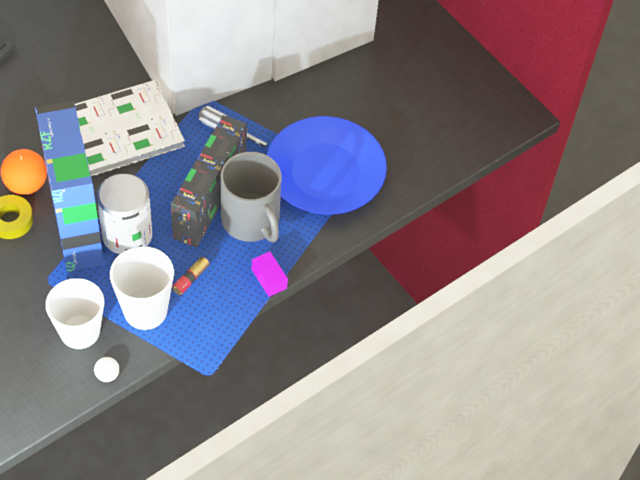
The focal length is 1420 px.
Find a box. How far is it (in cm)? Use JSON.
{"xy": [70, 185], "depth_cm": 190.7}
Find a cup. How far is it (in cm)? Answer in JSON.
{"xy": [141, 282], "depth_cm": 203.8}
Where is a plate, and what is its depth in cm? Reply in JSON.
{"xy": [328, 165], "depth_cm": 219.9}
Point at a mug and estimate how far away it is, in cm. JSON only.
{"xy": [251, 184], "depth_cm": 214.3}
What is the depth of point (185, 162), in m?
2.19
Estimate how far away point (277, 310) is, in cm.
307.1
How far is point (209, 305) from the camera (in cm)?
205.7
